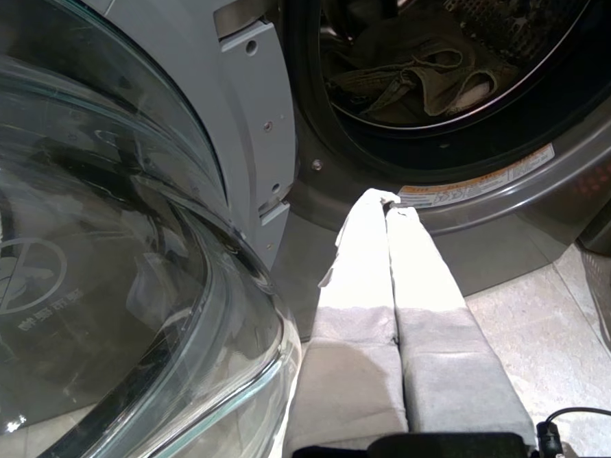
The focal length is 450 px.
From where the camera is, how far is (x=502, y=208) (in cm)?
61.6

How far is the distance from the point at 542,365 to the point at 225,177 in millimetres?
722

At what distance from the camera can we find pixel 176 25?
0.784 feet

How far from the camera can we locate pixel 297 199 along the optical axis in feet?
1.650

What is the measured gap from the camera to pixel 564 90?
56.5 cm

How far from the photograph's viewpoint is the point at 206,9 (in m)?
0.248

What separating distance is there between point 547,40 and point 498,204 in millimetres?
240

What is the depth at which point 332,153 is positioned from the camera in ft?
1.621

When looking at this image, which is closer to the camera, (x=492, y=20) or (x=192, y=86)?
(x=192, y=86)

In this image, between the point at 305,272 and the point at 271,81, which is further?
the point at 305,272

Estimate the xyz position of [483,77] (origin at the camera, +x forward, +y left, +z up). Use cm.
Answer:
(65.4, -26.6, 22.8)

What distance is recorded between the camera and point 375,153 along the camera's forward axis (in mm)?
523

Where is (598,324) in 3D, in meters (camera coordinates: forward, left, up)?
(0.809, -0.563, -0.183)

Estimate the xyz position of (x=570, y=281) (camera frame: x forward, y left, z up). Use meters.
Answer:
(0.864, -0.538, -0.106)

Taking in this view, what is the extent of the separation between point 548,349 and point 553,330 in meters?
0.042

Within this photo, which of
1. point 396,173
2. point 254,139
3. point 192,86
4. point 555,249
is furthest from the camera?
point 555,249

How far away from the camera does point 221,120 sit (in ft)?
0.953

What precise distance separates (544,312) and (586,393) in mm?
159

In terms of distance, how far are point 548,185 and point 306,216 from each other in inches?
14.08

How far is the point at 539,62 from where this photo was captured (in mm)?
609

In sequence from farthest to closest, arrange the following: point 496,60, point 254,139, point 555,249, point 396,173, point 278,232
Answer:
point 555,249 → point 496,60 → point 396,173 → point 278,232 → point 254,139

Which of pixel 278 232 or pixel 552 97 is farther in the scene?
pixel 552 97

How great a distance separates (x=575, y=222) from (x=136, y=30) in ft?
2.511
